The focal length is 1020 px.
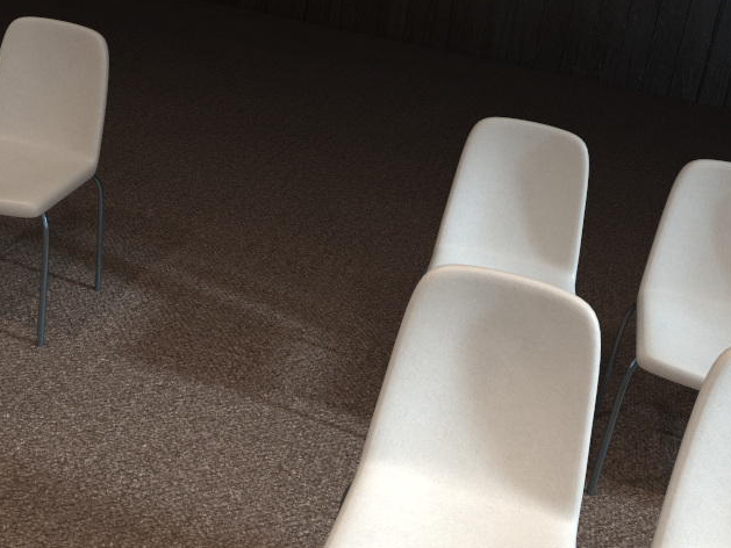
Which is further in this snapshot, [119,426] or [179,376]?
[179,376]

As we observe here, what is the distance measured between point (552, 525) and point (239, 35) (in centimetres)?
596

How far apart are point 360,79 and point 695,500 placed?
5138mm

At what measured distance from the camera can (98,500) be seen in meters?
2.64

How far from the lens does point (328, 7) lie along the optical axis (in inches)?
322

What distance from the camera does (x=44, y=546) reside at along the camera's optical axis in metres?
2.47

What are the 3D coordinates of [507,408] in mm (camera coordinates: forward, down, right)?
(2114, 259, 280)

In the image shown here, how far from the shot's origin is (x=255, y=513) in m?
2.70

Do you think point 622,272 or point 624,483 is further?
point 622,272

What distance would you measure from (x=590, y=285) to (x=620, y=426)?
106cm

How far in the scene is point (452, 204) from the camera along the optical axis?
3.17 m

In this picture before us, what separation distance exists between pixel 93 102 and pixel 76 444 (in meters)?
1.13

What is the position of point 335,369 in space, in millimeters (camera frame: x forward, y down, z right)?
(3381, 299, -98)

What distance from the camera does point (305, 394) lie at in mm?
3225

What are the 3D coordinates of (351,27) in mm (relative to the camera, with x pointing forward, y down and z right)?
(8216, -2020, -113)

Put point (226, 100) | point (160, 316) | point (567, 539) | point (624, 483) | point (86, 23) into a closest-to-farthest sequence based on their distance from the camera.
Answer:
point (567, 539) → point (624, 483) → point (160, 316) → point (226, 100) → point (86, 23)

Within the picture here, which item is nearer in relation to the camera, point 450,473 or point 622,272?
point 450,473

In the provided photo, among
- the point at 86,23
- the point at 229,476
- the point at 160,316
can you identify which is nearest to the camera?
the point at 229,476

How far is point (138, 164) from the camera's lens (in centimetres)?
472

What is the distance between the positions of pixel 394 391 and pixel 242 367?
1269mm

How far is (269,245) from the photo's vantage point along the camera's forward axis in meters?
4.15

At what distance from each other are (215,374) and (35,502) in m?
0.76

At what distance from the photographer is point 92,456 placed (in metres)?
2.78
